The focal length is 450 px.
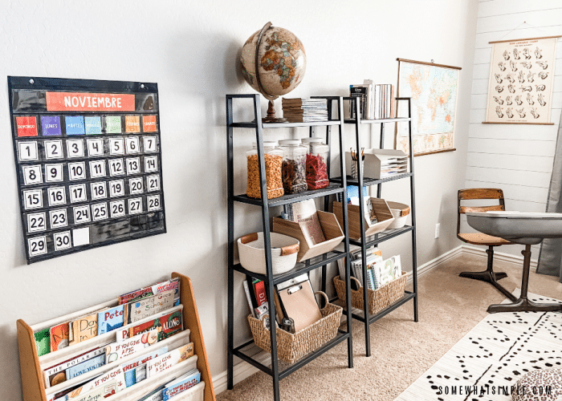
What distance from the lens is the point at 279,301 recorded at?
2.26 meters

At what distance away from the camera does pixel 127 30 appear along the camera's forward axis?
1.67 metres

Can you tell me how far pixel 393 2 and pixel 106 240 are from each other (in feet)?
7.72

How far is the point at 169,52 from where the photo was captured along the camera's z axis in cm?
181

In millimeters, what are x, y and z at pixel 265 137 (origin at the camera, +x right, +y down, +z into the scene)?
(-78, -314, 2244)

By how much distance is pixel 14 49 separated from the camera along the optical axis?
142cm

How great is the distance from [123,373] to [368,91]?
72.1 inches

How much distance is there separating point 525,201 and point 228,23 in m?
3.12

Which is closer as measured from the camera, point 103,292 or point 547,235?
point 103,292

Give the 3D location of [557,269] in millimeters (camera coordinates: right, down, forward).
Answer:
(2250, 558, 3666)

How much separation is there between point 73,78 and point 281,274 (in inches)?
45.3

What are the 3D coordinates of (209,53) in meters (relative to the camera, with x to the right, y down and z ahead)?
(-0.31, -0.64, 1.95)

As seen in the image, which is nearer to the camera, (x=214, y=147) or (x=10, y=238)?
(x=10, y=238)

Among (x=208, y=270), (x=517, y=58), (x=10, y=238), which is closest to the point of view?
(x=10, y=238)

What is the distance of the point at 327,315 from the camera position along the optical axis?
2.32 meters

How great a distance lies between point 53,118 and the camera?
4.98 feet

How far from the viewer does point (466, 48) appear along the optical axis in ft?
12.6

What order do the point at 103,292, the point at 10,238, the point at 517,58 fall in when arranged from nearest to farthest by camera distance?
the point at 10,238, the point at 103,292, the point at 517,58

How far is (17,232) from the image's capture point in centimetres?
150

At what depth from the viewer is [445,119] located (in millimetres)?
3709

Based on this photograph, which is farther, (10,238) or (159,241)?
(159,241)

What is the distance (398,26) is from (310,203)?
1486 millimetres

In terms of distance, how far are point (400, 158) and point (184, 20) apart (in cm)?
153
